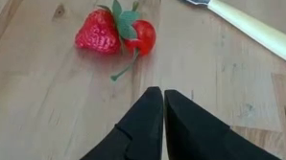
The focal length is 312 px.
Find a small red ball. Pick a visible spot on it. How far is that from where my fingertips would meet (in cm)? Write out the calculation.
Where the fingertips would meet: at (164, 101), depth ≈ 11.0 cm
Small red ball: at (142, 37), depth ≈ 22.5 cm
Forward = object depth - fingertip depth = 22.5 - 11.0 = 11.5 cm
Right of the fingertips ≈ -0.5 cm
Down from the fingertips ≈ -2.7 cm
Total distance = √(forward² + right² + down²) = √(11.5² + (-0.5)² + (-2.7)²) = 11.8 cm
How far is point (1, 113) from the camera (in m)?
0.198
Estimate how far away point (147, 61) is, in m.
0.233
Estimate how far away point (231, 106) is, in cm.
21.2
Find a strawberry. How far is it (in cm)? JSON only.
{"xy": [99, 33], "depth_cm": 22.1}
